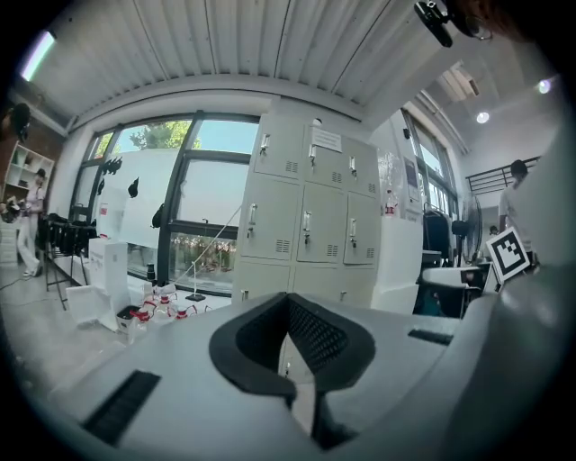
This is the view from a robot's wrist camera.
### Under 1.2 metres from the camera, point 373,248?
yes

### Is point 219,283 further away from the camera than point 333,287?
yes

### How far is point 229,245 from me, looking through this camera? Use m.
From where the picture was taken, point 229,245 is about 1.36 metres away.

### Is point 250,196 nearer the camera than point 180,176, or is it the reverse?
For point 250,196 versus point 180,176, closer to the camera is point 250,196.

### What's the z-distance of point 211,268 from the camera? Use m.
Point 211,268 is at a depth of 1.32 metres.

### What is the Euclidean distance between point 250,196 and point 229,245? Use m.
The distance of point 250,196 from point 229,245 is about 0.86 metres.

